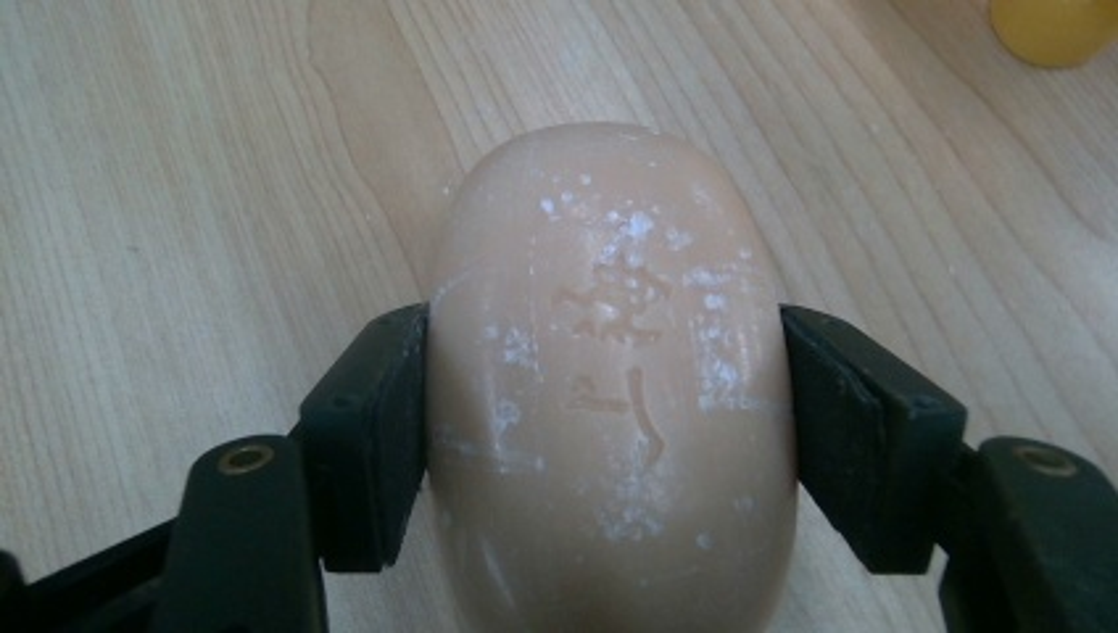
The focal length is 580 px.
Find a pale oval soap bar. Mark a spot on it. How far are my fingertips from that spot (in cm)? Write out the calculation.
Where the fingertips would meet: at (603, 349), depth ≈ 11.2 cm
Pale oval soap bar: at (610, 454), depth ≈ 6.8 cm
Ahead = object depth - fingertip depth = 6.8 - 11.2 = -4.4 cm
Right of the fingertips ≈ -0.3 cm
Down from the fingertips ≈ 1.0 cm
Straight-line distance = √(ahead² + right² + down²) = √((-4.4)² + (-0.3)² + 1.0²) = 4.5 cm
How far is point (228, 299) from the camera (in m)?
0.123
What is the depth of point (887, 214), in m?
0.126
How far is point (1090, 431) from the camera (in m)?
0.114
